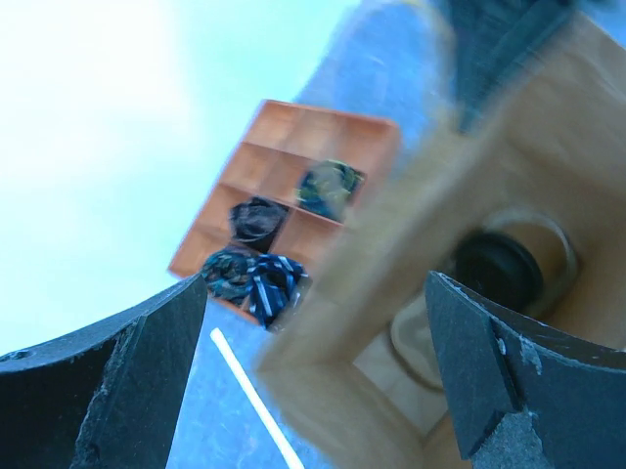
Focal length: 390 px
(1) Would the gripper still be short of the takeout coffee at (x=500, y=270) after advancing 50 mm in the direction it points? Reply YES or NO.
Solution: YES
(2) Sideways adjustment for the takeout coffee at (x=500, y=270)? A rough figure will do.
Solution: 173 mm right
